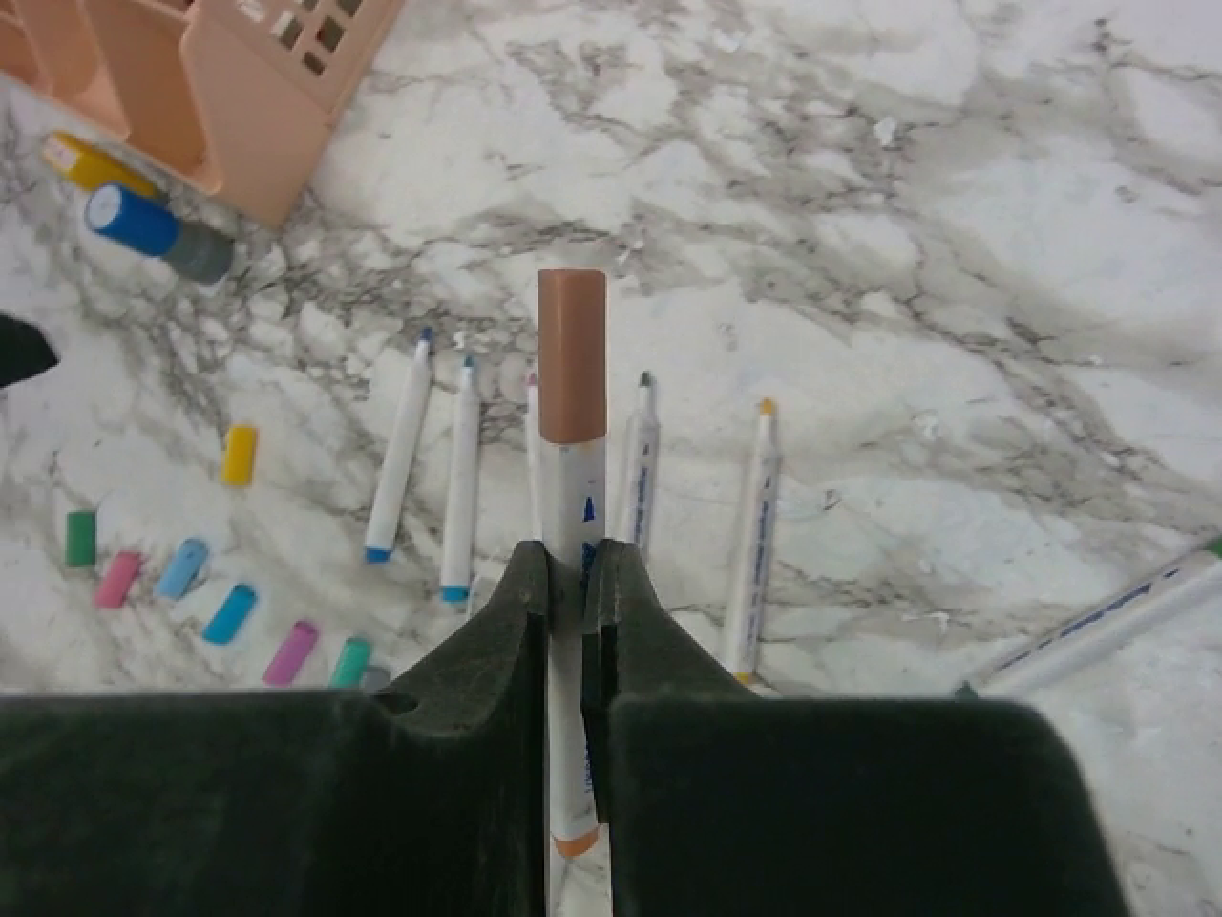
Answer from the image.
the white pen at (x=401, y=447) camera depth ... 35cm
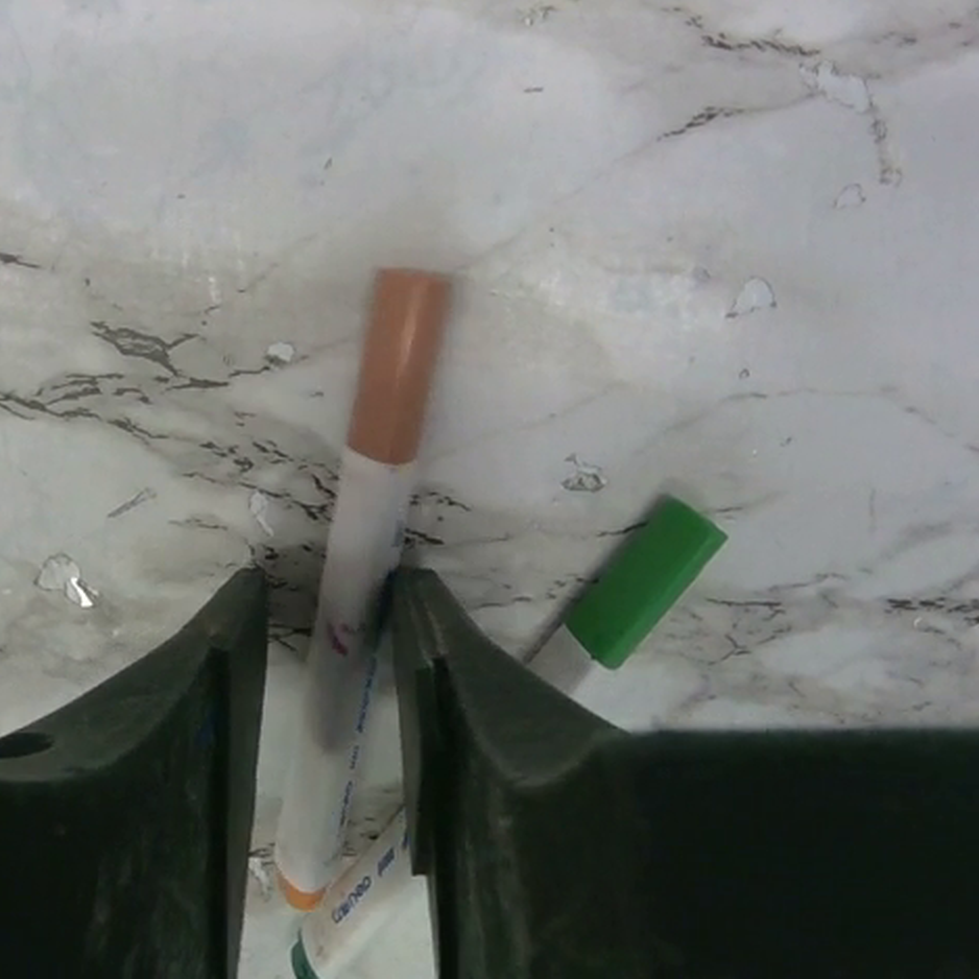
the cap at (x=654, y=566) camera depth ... 14cm
